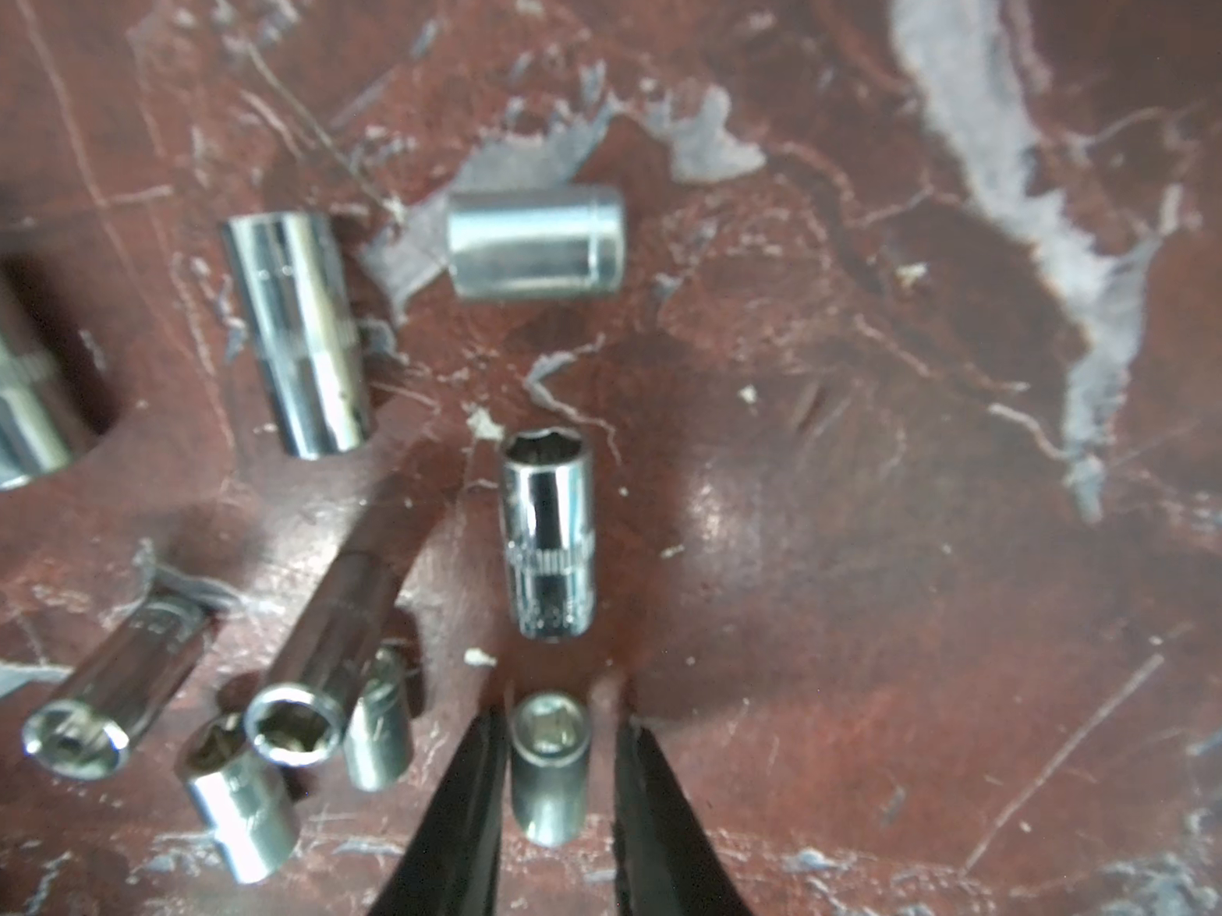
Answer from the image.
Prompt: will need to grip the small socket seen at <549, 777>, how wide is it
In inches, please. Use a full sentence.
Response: Measured across, the small socket seen at <549, 777> comes to 0.5 in.

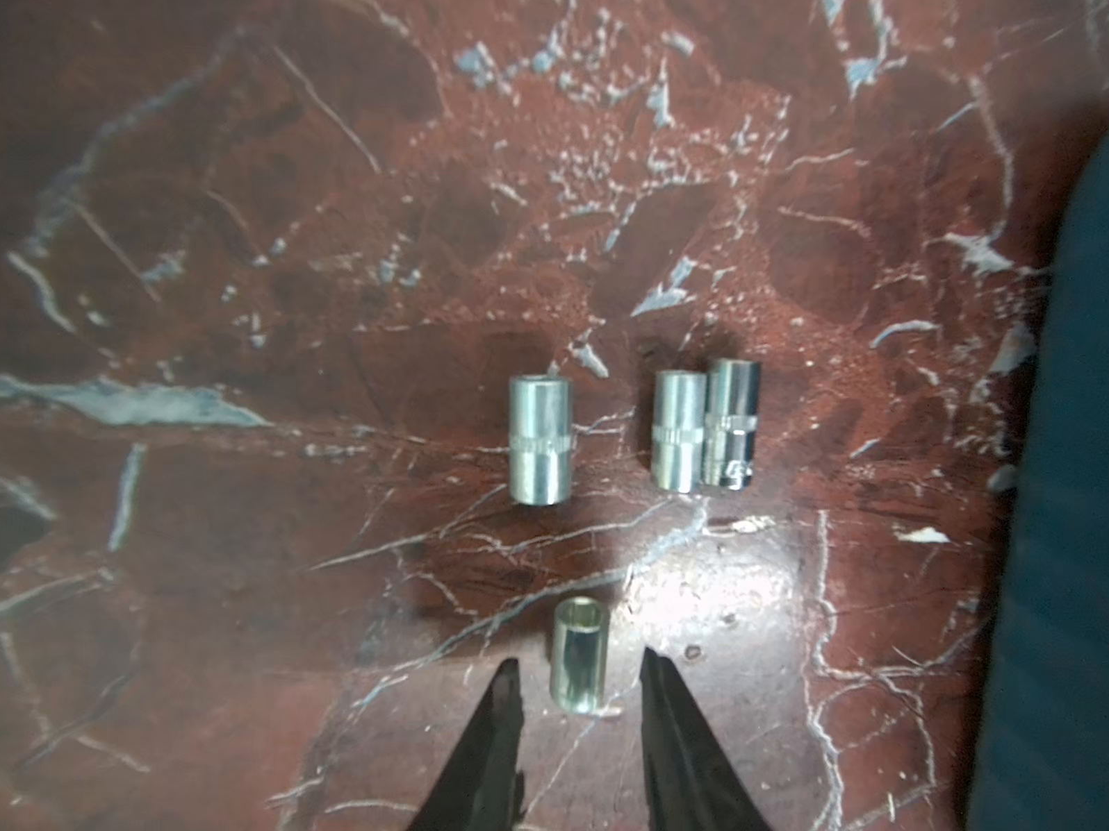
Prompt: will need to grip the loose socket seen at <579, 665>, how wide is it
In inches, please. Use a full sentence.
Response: Measured across, the loose socket seen at <579, 665> comes to 0.5 in.

